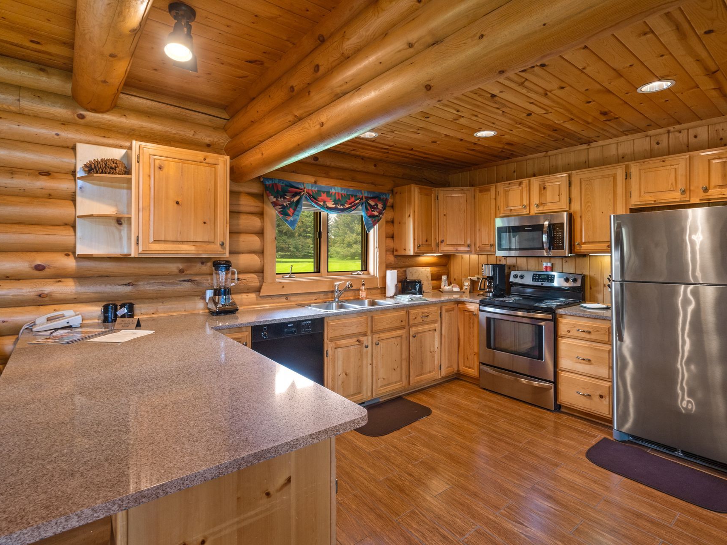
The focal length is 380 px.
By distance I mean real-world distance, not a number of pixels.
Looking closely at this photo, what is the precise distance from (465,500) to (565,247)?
8.24 feet

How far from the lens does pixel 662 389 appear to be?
2690mm

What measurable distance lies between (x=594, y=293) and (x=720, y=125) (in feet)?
5.47

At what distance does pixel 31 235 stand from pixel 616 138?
15.7 feet

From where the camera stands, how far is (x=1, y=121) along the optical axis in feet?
7.98

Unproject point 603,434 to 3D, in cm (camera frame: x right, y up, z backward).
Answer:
(192, -129, -302)

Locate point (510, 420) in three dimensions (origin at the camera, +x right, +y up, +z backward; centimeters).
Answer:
(125, -126, -324)

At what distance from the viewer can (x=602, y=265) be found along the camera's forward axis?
367 centimetres

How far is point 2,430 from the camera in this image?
108 centimetres

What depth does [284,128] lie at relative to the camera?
2529 millimetres

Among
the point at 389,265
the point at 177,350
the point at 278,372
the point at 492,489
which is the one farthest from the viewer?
the point at 389,265

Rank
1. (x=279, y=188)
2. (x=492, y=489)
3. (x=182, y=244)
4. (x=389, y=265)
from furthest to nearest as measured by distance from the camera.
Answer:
(x=389, y=265) → (x=279, y=188) → (x=182, y=244) → (x=492, y=489)

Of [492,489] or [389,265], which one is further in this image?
[389,265]

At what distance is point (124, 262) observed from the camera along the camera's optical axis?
279 cm

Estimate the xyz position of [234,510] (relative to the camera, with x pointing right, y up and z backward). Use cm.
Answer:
(-35, -64, -104)

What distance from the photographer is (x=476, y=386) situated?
4.07 metres

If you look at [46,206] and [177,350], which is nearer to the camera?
[177,350]

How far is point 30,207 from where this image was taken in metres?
2.50

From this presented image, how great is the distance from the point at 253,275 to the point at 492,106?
241cm

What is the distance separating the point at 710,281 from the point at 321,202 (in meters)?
3.12

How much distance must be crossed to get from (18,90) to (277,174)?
176cm

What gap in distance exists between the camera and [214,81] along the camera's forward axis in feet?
8.81

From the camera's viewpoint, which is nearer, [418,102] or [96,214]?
[418,102]
